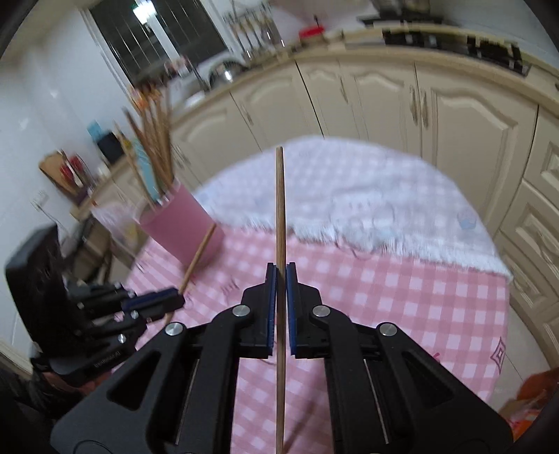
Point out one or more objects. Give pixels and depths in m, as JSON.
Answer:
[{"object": "cup", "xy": [184, 234], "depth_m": 0.249}]

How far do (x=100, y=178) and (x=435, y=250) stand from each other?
1.598m

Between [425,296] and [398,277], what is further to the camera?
[398,277]

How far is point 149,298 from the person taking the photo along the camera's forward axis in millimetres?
156

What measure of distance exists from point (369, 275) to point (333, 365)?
6.15 inches

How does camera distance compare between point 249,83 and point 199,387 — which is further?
point 249,83

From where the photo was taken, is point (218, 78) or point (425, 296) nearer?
point (425, 296)

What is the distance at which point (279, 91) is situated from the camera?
3.688 feet

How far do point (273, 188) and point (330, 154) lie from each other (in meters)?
0.109

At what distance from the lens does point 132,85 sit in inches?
46.40

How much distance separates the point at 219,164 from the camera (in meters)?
1.243

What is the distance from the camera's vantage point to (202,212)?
275 millimetres

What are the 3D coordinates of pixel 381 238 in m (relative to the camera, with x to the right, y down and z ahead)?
(0.102, 0.024, 0.203)

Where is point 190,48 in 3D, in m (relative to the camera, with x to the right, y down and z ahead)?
(-0.729, -1.330, 1.225)

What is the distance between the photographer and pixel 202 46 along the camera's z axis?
1255 mm

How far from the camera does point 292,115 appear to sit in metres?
1.248

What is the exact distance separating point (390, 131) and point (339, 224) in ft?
2.484

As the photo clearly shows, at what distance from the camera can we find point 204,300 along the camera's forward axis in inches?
9.64
